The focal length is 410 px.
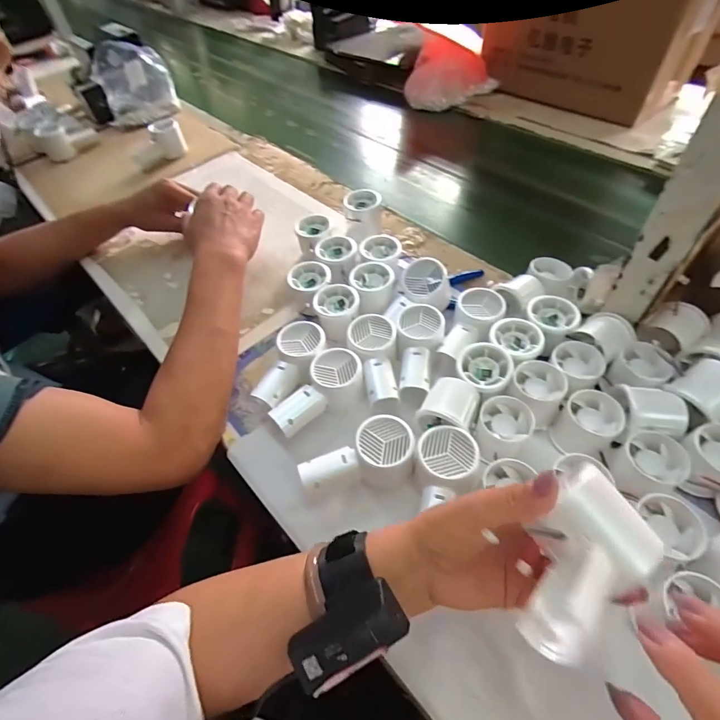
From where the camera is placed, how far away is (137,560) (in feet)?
2.20

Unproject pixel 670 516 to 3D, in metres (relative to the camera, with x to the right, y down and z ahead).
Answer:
(0.259, 0.131, 0.342)

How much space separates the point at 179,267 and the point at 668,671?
69.1 centimetres

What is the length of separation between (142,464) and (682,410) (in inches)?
20.06

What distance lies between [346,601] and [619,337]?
0.40 metres

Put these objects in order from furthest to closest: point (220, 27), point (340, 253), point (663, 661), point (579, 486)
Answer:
1. point (220, 27)
2. point (340, 253)
3. point (579, 486)
4. point (663, 661)

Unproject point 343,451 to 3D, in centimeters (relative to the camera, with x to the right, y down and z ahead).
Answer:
(-1.6, 8.9, 39.6)

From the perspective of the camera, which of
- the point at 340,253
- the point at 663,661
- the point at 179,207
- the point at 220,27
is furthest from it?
the point at 220,27

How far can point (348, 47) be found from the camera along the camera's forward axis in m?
1.10

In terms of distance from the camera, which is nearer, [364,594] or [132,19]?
[364,594]

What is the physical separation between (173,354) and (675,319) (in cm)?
55.3

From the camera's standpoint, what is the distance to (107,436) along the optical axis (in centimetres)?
36.4

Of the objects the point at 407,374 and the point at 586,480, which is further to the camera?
the point at 407,374

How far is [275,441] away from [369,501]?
119 mm

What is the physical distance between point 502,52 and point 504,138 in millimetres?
215

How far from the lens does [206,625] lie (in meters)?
0.27

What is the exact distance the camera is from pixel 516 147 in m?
0.87

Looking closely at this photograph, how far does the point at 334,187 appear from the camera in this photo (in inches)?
30.25

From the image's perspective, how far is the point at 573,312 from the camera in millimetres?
473

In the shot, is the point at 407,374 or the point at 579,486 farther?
the point at 407,374

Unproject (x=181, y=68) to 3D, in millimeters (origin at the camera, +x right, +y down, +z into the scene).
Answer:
(-741, -1209, 1701)

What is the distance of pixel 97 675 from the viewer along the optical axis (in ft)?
0.75

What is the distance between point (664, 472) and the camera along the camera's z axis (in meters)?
0.37
